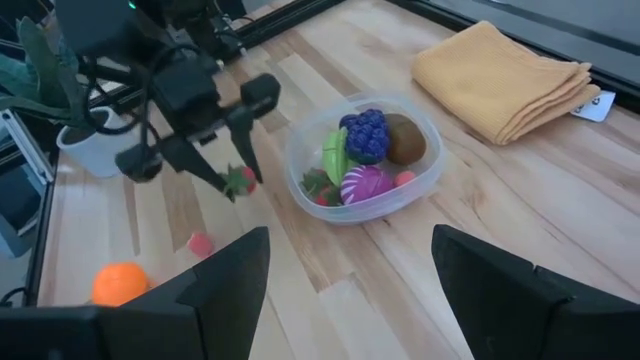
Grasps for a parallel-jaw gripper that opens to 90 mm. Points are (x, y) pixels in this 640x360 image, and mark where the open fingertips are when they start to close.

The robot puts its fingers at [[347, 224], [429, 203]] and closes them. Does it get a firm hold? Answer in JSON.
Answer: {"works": false, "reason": "finger_hits_object"}

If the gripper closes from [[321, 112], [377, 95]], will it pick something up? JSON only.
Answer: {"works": false, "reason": "slips"}

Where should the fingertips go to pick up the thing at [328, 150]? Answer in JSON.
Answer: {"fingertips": [[322, 126], [394, 132]]}

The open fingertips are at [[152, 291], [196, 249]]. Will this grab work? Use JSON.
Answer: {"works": false, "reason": "finger_hits_object"}

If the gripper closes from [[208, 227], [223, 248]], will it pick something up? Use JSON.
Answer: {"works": false, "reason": "slips"}

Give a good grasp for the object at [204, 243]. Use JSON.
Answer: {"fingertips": [[182, 266], [224, 228]]}

